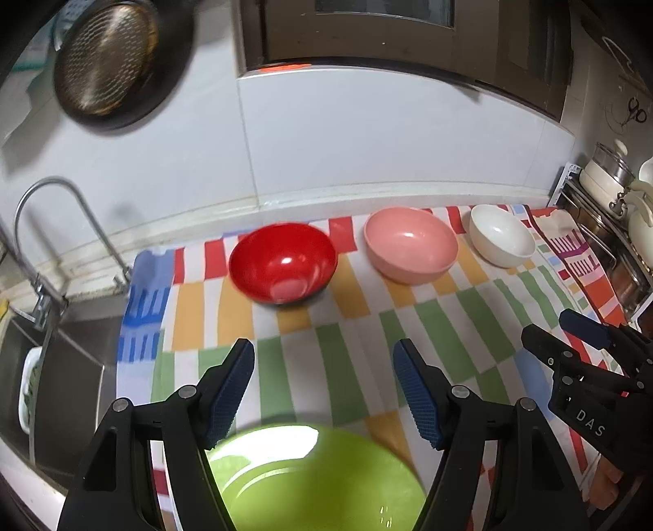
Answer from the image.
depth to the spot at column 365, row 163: 35 centimetres
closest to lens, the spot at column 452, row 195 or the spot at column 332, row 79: The spot at column 332, row 79
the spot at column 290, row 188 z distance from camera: 36 centimetres
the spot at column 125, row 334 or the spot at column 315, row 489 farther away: The spot at column 125, row 334
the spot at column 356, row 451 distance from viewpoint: 18 centimetres
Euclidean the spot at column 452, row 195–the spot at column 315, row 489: 48 centimetres
